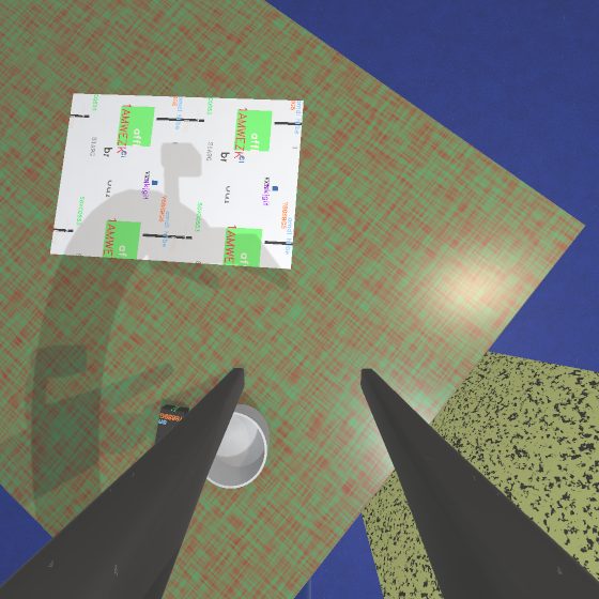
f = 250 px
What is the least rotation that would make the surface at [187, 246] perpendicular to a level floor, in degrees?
roughly 90°
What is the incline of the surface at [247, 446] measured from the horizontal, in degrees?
roughly 0°
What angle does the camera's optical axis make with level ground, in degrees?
roughly 85°
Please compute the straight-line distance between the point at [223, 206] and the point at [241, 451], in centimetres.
roughly 28cm
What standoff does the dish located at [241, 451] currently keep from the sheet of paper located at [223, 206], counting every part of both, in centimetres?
roughly 16cm
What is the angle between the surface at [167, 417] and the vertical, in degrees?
roughly 90°
